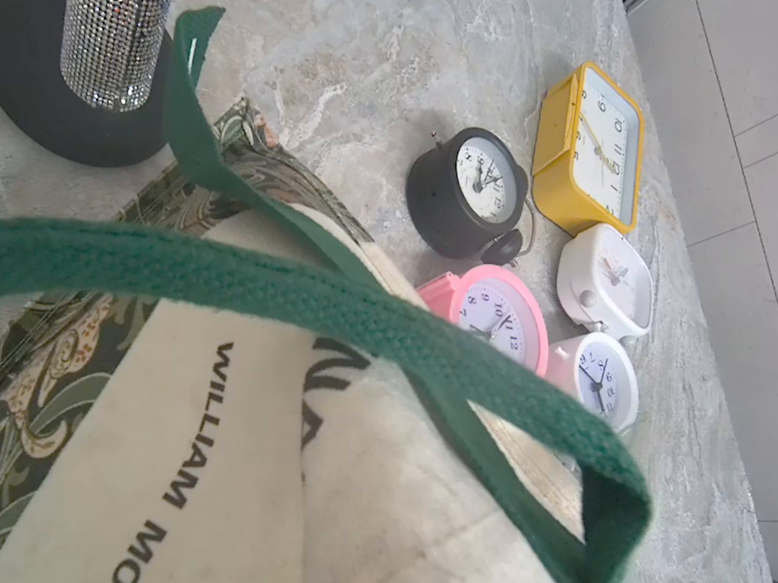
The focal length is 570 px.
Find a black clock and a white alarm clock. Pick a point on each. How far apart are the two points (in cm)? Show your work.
Black clock: at (464, 182), depth ≈ 44.5 cm
White alarm clock: at (605, 280), depth ≈ 51.9 cm
Offset in the image plane ≈ 16.0 cm
Depth offset = 51.9 − 44.5 = 7.4 cm
Distance = √(offset in the image plane² + depth offset²) = √(16.0² + 7.4²) = 17.6 cm
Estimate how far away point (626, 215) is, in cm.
54.7
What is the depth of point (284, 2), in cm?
42.4
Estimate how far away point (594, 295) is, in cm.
51.1
